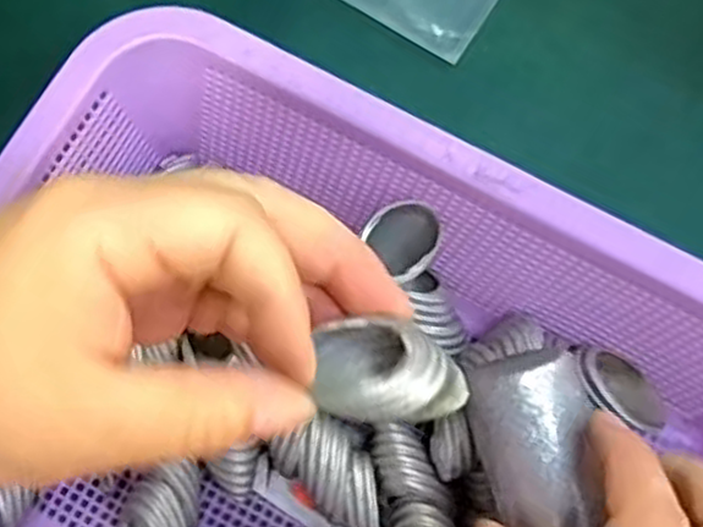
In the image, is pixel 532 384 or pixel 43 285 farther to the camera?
pixel 532 384

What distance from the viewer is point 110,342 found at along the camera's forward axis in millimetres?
181

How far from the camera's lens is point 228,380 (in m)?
0.190

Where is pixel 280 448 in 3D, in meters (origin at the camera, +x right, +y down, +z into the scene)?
(-0.027, 0.068, 0.313)

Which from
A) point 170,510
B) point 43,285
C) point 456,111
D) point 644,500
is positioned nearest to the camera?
point 43,285

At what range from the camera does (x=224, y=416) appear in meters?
0.187

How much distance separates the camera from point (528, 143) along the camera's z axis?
37.2cm

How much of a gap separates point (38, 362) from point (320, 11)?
9.74 inches

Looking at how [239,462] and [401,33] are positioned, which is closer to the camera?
[239,462]

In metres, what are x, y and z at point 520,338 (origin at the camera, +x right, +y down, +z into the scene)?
(0.062, 0.027, 0.319)

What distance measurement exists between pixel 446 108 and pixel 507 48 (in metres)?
0.040

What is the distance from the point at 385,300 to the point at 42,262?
0.286 feet

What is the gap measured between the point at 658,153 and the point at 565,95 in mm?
46

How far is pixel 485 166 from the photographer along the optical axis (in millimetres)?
280

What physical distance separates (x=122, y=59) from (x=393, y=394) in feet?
0.504

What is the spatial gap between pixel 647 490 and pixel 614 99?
197 millimetres

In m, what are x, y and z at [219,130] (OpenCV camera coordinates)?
(-0.052, -0.053, 0.322)

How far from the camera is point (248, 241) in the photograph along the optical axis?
0.184m

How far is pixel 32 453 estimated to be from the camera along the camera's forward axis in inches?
6.83

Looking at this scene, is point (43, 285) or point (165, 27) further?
point (165, 27)

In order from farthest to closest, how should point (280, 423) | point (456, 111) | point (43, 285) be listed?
point (456, 111) → point (280, 423) → point (43, 285)

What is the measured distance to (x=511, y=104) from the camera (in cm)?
37.4

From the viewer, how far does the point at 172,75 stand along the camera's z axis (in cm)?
29.3
